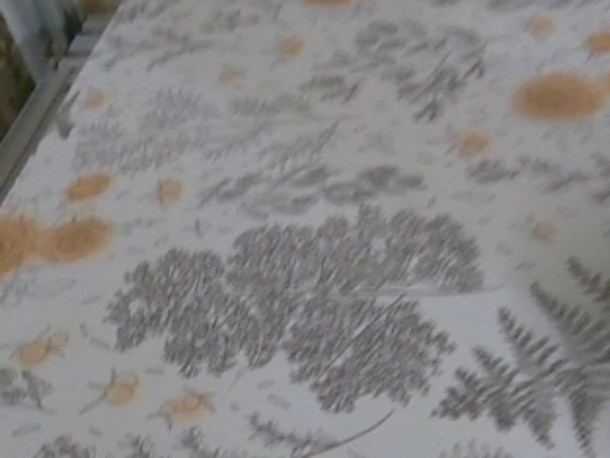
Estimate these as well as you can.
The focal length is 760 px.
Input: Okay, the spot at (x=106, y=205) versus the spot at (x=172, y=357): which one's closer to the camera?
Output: spot at (x=172, y=357)
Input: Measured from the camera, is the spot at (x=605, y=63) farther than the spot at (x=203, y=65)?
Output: no
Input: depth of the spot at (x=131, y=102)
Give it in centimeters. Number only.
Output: 44.3
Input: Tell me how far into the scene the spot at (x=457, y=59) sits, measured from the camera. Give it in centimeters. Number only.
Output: 41.9
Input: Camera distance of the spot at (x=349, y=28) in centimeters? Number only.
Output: 46.3
